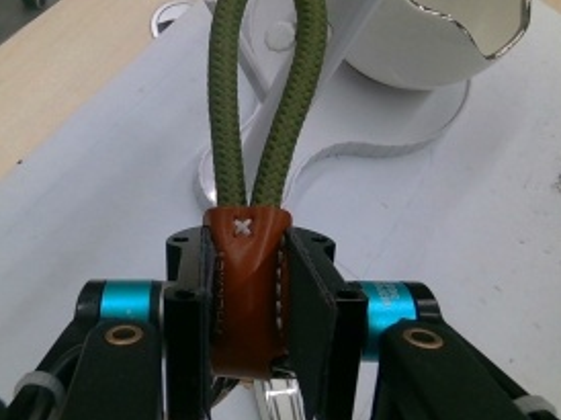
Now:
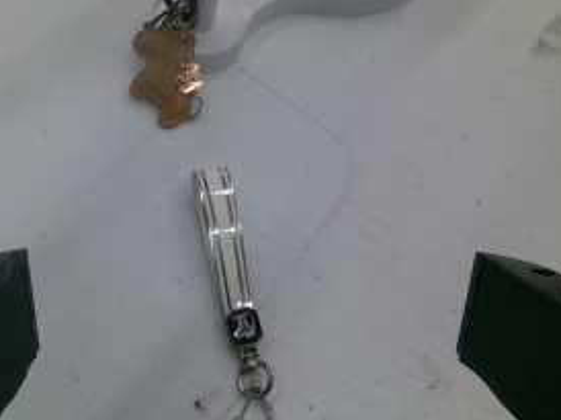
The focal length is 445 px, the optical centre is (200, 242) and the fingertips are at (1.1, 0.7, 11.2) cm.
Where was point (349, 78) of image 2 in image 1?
[389, 228]
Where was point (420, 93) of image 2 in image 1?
[456, 241]
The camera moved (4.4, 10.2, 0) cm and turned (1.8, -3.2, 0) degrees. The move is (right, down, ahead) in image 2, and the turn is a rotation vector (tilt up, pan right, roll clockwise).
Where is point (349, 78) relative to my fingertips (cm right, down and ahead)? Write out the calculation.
Same point in image 1: (389, 228)
Lens distortion: small
With the camera's turn undone = (389, 228) rotated by (-1.8, 3.2, 0) degrees = (419, 242)
Disparity in y = 242 − 78 = 164 px
Pixels from centre = 242 − 242 = 0 px
Depth = (focal length × move down − pixels from centre × move ahead) ÷ disparity = (445 × 10.2 − 0 × 0) ÷ 164 = (4539 − 0) ÷ 164 = 4539 ÷ 164 = 27.7 cm
Right of the camera = (x − centre x) × depth ÷ focal length = (349 − 200) × 27.7 ÷ 445 = 9.3 cm
Down from the camera = (y − centre y) × depth ÷ focal length = (78 − 242) × 27.7 ÷ 445 = -10.2 cm
From the fingertips = (right, down, depth) − fingertips = (9.3, -10.2, 27.7) − (1.1, 0.7, 11.2) = (8.2, -10.9, 16.5) cm
Is that point where the fingertips would close? no
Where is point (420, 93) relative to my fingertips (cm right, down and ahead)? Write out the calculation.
Same point in image 1: (456, 241)
Lens distortion: small
With the camera's turn undone = (456, 241) rotated by (-1.8, 3.2, 0) degrees = (490, 255)
Disparity in y = 255 − 93 = 162 px
Pixels from centre = 255 − 242 = 13 px
Depth = (focal length × move down − pixels from centre × move ahead) ÷ disparity = (445 × 10.2 − 13 × 0) ÷ 162 = (4539 − 0) ÷ 162 = 4539 ÷ 162 = 28.0 cm
Right of the camera ≈ 14.0 cm
Down from the camera ≈ -9.5 cm
From the fingertips = (right, down, depth) − fingertips = (14.0, -9.5, 28.0) − (1.1, 0.7, 11.2) = (12.9, -10.2, 16.8) cm
Is that point where the fingertips would close? no
